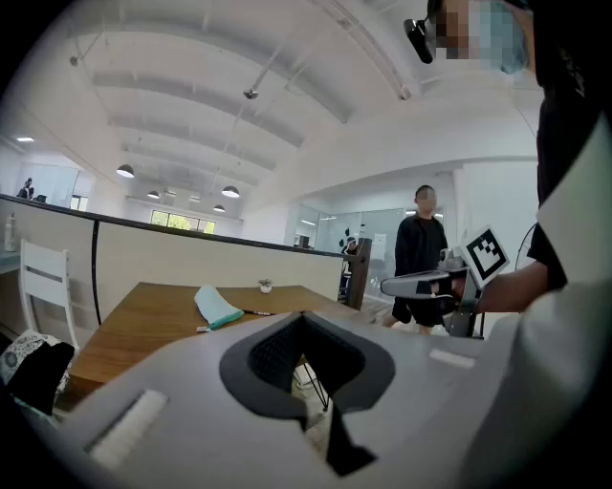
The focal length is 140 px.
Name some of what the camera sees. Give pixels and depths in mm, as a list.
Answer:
- pouch (217, 308): 425 mm

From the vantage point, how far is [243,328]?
2.90 inches

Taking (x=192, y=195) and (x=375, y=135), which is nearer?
(x=375, y=135)

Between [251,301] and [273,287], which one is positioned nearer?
[251,301]

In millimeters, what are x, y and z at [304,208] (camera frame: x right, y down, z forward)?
(31, -1033, 4478)

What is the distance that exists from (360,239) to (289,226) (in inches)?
95.04

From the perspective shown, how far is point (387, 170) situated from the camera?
5.759 feet

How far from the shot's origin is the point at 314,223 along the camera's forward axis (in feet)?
15.627

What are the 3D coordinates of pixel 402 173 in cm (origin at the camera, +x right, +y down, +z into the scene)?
(139.6, -96.6, 170.1)

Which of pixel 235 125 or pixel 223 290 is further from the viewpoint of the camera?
pixel 235 125

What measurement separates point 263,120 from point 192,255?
3537mm

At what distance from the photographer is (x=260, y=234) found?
15.796 ft

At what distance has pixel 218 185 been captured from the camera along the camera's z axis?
4910 mm

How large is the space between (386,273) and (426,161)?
2.798 m

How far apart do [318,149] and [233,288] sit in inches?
131.30

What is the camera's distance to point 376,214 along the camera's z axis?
382.5 centimetres

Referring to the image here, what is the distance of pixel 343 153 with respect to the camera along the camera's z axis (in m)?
2.400

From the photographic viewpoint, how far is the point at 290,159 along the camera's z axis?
3845 mm
